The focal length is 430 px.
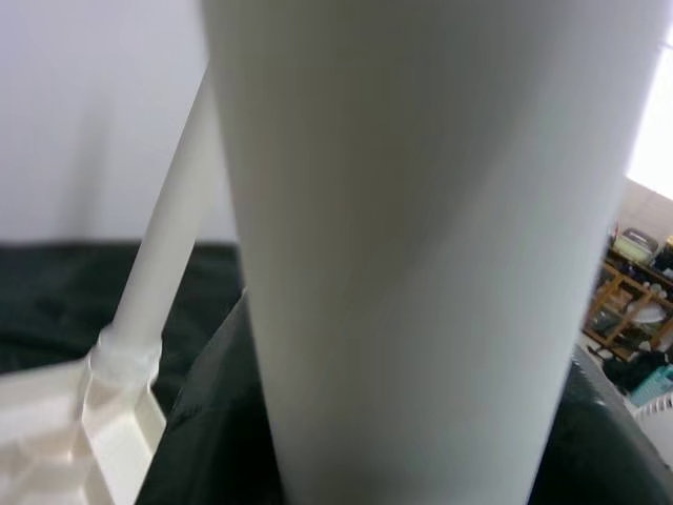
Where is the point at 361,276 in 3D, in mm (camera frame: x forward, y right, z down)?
(49, 2, 3)

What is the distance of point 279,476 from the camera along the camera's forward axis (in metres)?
0.065

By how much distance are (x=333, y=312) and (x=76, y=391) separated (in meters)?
0.348

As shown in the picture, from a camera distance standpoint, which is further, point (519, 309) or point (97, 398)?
point (97, 398)

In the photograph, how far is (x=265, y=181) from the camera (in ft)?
0.161

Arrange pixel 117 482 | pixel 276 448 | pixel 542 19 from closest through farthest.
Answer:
pixel 542 19 < pixel 276 448 < pixel 117 482

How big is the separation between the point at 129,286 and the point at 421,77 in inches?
12.77

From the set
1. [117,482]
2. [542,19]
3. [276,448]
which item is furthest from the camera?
[117,482]

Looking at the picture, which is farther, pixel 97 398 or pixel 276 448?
pixel 97 398

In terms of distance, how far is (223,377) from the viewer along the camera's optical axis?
0.065 meters

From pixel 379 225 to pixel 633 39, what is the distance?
0.099 ft

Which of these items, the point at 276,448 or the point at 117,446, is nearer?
the point at 276,448

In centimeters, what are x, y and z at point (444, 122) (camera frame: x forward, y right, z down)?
(4.2, 1.0, -1.2)

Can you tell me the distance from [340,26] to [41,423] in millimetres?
354

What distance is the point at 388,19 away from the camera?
0.129 ft

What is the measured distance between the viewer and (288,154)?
46 mm

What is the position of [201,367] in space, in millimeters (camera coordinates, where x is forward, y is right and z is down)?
(67, -22, 19)

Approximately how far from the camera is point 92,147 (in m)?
0.393

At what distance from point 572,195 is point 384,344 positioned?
27 mm

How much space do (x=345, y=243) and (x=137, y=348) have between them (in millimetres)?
325

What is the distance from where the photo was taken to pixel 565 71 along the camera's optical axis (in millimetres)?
41

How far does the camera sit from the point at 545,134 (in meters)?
0.043

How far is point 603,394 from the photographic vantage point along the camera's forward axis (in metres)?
0.065
